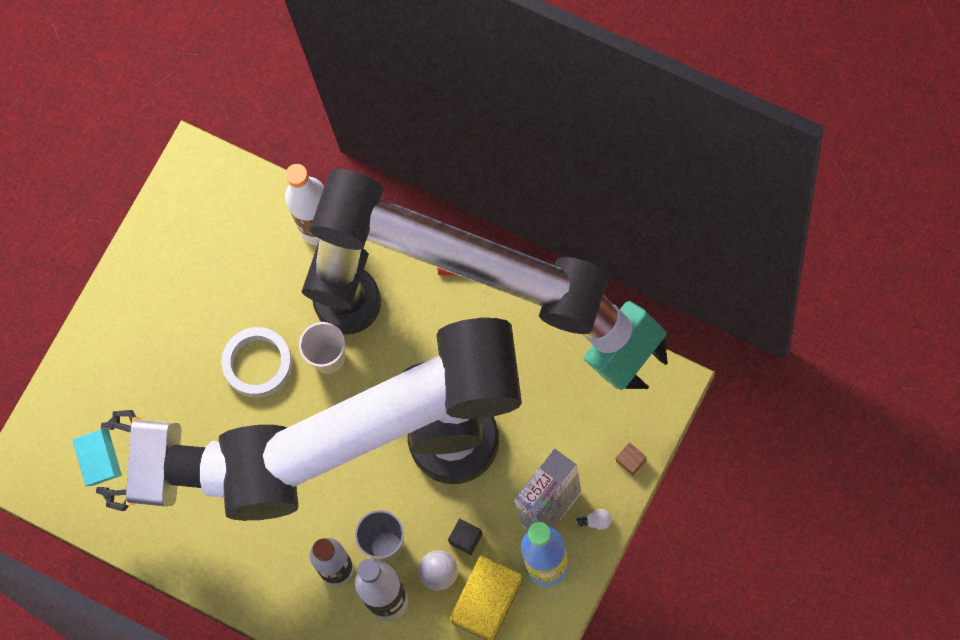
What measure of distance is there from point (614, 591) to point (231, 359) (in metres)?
1.049

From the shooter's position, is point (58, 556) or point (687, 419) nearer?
point (687, 419)

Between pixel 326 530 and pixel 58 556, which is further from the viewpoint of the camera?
pixel 58 556

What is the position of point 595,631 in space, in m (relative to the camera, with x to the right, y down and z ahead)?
(0.205, 0.552, 4.380)

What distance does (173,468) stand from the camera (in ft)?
11.126

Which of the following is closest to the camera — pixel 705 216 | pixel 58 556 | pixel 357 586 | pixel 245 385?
pixel 357 586

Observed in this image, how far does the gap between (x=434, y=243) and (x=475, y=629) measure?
0.594 m

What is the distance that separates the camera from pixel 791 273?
4023 millimetres

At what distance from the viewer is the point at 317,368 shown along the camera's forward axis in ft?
11.847

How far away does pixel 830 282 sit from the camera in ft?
14.871

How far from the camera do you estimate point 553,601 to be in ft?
11.582

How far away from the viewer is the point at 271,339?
3651 mm

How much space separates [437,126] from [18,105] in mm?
975

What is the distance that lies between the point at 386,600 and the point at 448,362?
1.253 ft

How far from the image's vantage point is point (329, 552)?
135.14 inches

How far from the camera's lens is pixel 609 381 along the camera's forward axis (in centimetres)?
347.0

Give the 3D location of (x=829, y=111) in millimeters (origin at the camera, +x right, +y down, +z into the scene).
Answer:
(655, -391, 4629)
